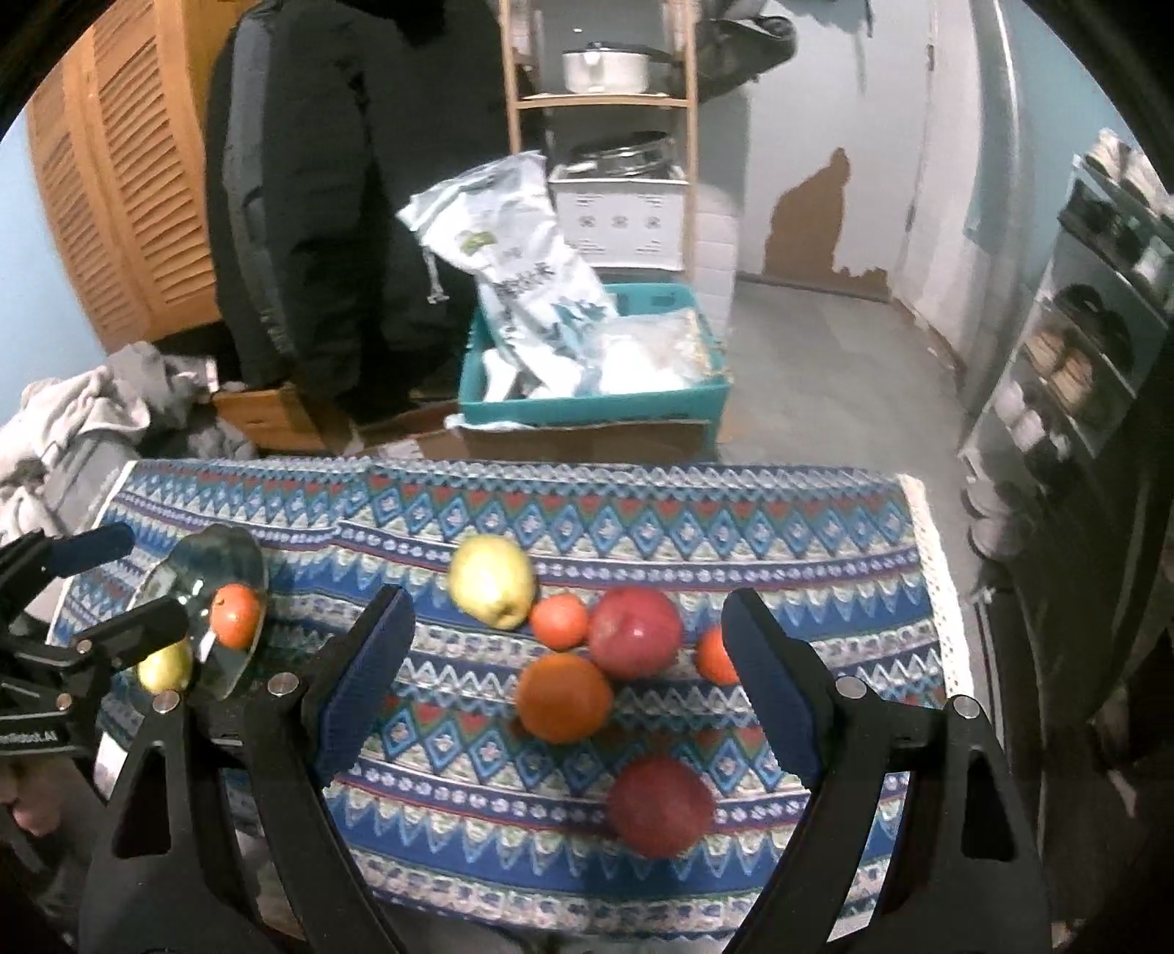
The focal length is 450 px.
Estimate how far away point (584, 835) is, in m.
0.238
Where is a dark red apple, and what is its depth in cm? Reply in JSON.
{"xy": [633, 641], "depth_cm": 28.7}
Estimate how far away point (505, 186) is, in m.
0.531
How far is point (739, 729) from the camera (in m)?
0.287
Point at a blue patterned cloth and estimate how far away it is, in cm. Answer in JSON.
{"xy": [458, 813], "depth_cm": 25.1}
